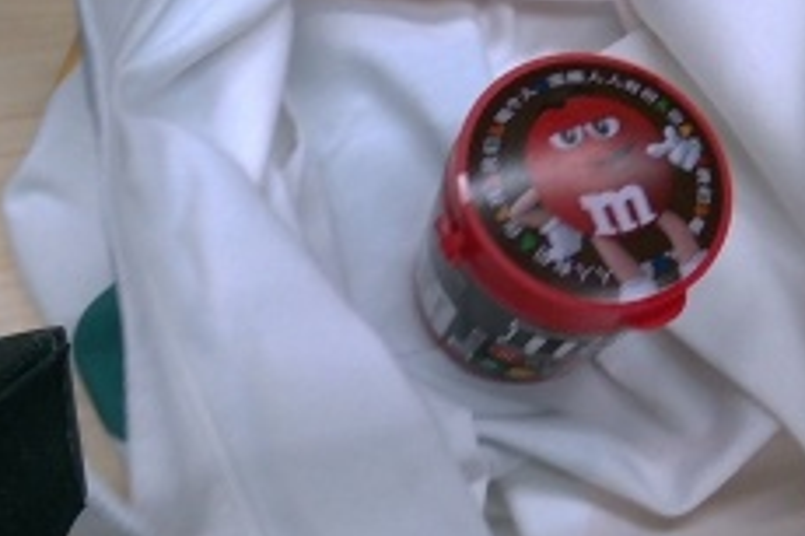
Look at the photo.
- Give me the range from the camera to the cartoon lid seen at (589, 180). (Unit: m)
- Around 0.169 meters.
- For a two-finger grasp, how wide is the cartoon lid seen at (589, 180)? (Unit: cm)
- I'd estimate 6.2 centimeters.
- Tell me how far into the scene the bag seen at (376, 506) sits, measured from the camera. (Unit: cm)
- Its depth is about 16.5 centimeters.
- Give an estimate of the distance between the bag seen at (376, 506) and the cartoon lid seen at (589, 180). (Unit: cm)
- I get 8.6 centimeters.
